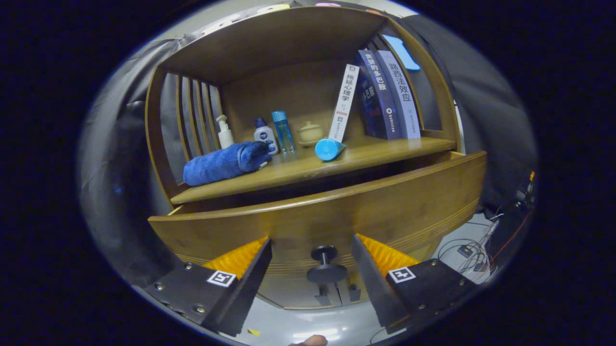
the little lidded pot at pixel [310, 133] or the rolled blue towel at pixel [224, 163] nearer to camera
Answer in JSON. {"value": "rolled blue towel"}
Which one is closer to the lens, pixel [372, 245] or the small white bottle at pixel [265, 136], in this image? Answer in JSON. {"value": "pixel [372, 245]"}
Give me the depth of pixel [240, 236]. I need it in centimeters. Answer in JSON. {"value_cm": 14.3}
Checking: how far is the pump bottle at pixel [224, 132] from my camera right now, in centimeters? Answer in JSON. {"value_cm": 40.0}
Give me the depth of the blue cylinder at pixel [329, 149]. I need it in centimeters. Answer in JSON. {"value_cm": 20.4}
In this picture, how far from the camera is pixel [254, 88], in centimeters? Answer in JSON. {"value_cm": 44.1}
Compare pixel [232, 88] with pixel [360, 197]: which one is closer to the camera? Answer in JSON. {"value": "pixel [360, 197]"}
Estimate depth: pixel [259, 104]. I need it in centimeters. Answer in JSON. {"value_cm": 46.3}
